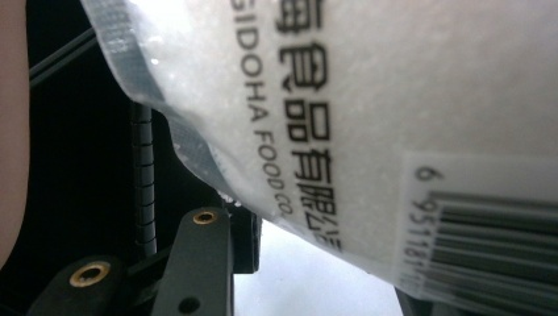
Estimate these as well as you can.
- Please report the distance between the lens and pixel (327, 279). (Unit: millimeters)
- 251 millimeters
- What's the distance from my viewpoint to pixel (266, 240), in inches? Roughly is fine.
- 13 inches
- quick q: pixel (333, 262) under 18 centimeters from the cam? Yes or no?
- no
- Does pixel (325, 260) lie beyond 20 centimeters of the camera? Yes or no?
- yes
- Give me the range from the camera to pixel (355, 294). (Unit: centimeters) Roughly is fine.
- 23 centimeters
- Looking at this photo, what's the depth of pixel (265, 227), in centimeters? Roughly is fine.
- 35 centimeters
